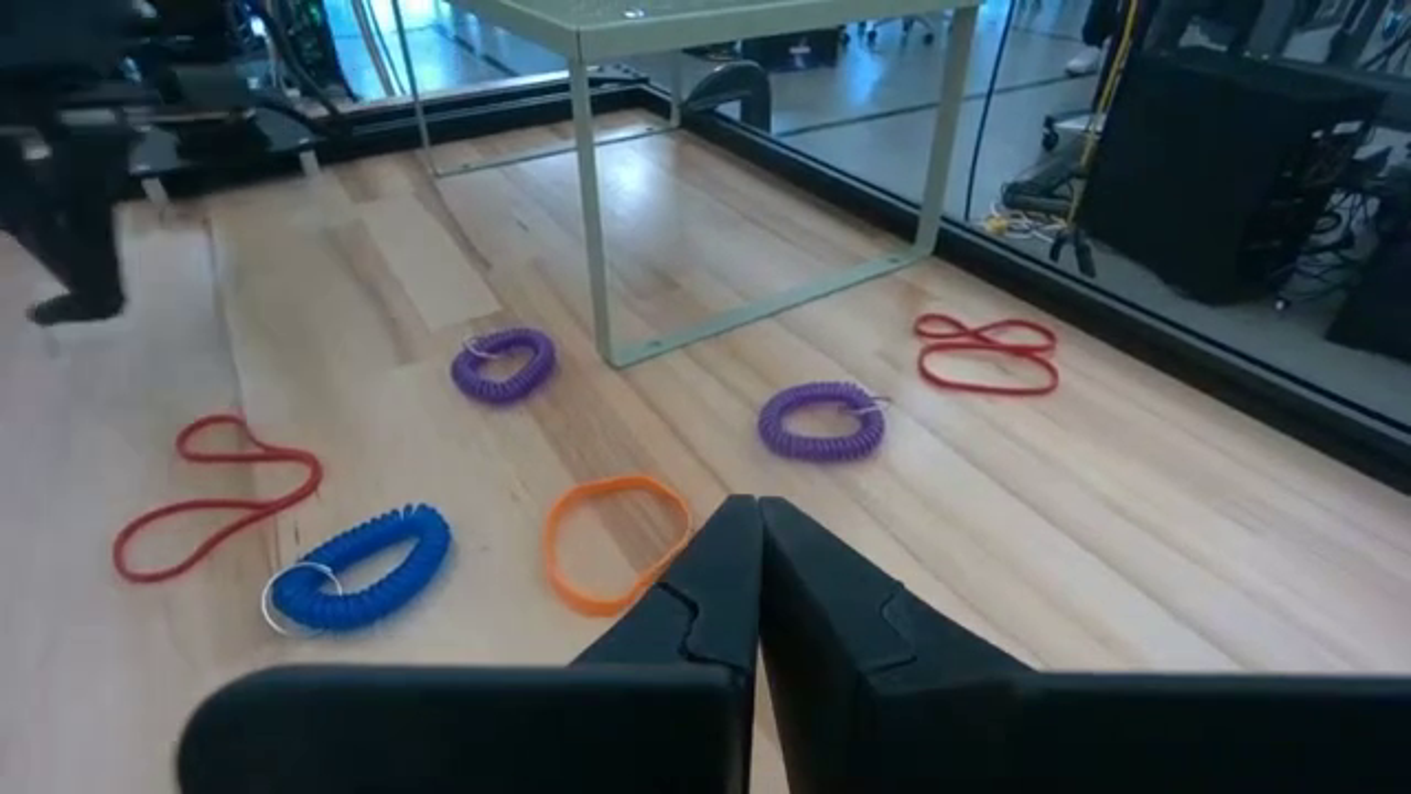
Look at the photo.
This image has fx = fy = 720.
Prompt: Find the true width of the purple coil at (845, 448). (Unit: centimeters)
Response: 5.3 centimeters

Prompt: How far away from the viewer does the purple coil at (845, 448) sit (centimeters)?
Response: 29.6 centimeters

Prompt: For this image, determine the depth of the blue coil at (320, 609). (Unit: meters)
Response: 0.230 meters

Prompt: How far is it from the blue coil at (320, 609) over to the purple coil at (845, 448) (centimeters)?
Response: 20.0 centimeters

